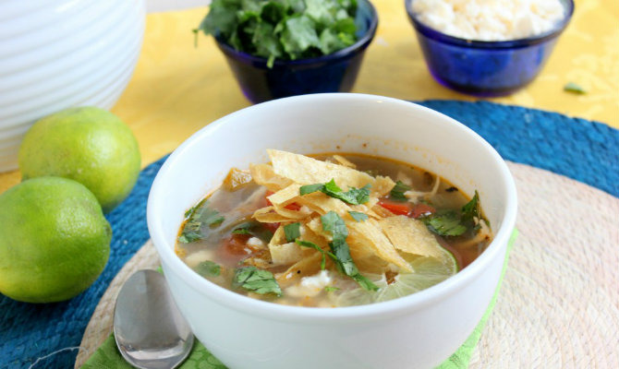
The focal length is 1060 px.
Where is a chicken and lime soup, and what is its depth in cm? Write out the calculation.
Pixel: (331, 230)
Edge pixels: (178, 235), (489, 227)
Size in the image = √((489 - 178)² + (235 - 227)²) = 311 px
Physical size ≈ 12.4 cm
Distance from the camera = focal length · physical size / size in the image = 1060 · 12.4 / 311 = 42.3 cm
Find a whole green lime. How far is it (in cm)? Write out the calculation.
Pixel: (84, 152)
Edge pixels: (26, 135), (139, 168)
Size in the image = √((139 - 26)² + (168 - 135)²) = 118 px
Physical size ≈ 6.1 cm
Distance from the camera = focal length · physical size / size in the image = 1060 · 6.1 / 118 = 54.8 cm
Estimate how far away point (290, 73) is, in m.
0.62
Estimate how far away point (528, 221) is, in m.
0.52
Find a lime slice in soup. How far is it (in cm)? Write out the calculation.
Pixel: (404, 280)
Edge pixels: (337, 304), (455, 261)
Size in the image = √((455 - 337)² + (304 - 261)²) = 126 px
Physical size ≈ 4.7 cm
Distance from the camera = focal length · physical size / size in the image = 1060 · 4.7 / 126 = 39.5 cm
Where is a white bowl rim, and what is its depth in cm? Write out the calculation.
Pixel: (327, 312)
Edge pixels: (152, 237), (510, 234)
Size in the image = √((510 - 152)² + (237 - 234)²) = 358 px
Physical size ≈ 12.2 cm
Distance from the camera = focal length · physical size / size in the image = 1060 · 12.2 / 358 = 36.1 cm
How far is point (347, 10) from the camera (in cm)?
67.5
